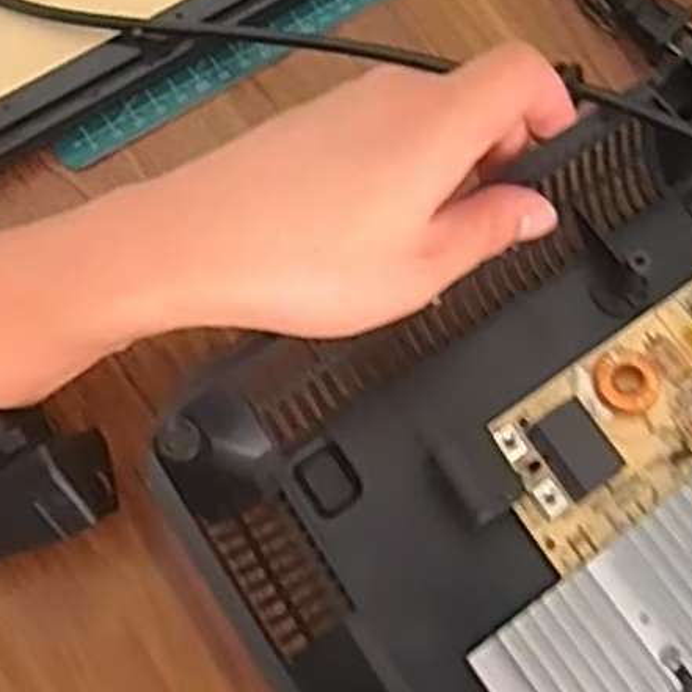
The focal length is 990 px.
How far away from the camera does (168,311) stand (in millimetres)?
287

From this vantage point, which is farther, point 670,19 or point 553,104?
point 670,19

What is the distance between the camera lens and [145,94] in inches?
15.86

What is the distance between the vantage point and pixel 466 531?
14.35 inches

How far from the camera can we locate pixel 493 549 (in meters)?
0.364

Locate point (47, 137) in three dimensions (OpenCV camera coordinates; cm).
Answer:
(-12.0, -8.4, 39.8)

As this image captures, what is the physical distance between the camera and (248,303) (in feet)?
0.951

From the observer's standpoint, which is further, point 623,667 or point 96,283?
point 623,667

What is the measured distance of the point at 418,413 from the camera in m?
0.365

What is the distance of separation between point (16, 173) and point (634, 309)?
0.248 meters

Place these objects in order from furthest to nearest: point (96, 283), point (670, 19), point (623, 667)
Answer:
point (670, 19), point (623, 667), point (96, 283)

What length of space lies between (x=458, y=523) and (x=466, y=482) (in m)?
0.039

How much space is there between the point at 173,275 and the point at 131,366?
104mm

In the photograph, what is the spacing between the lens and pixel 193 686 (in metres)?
0.355

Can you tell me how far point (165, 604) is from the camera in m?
0.362

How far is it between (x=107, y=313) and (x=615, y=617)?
0.183 metres

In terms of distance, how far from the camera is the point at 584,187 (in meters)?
0.360

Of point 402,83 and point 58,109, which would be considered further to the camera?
point 58,109

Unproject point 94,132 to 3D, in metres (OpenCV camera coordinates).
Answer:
(-0.102, -0.087, 0.401)

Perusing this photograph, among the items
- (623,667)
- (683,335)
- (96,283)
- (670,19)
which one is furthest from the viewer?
(670,19)

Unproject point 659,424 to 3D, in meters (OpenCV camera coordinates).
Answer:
(0.110, 0.027, 0.348)

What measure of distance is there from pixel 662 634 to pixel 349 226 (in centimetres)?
16.3

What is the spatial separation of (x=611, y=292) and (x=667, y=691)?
0.447 feet
